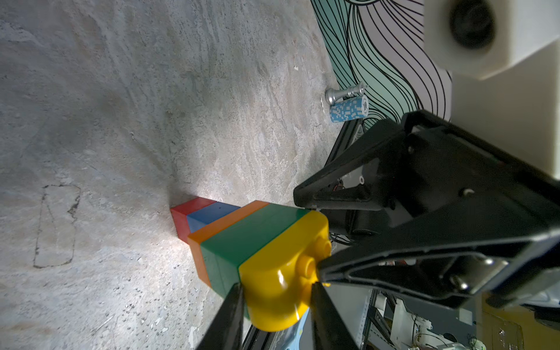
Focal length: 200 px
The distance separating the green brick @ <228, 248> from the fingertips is 3 cm.
